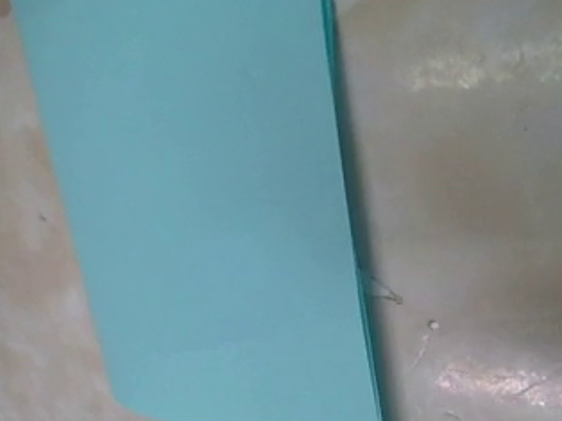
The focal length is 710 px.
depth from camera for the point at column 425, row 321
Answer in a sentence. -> The point at column 425, row 321 sits 123 mm from the camera.
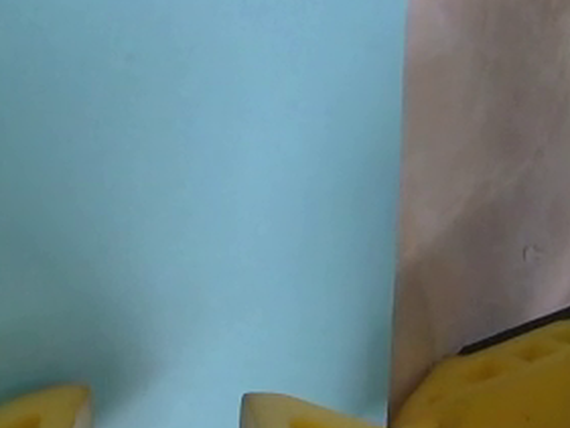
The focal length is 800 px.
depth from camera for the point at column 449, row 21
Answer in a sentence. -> The point at column 449, row 21 sits 173 mm from the camera.
